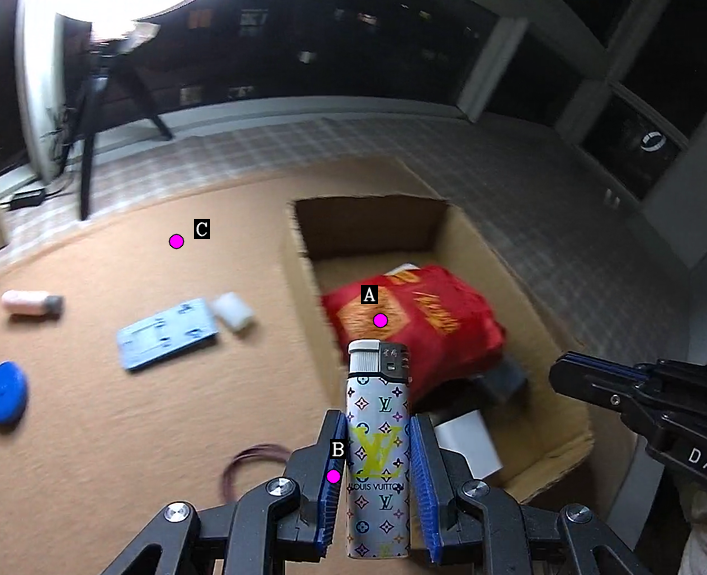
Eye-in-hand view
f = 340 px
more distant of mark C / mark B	mark C
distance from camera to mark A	23.6 cm
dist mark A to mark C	23.1 cm
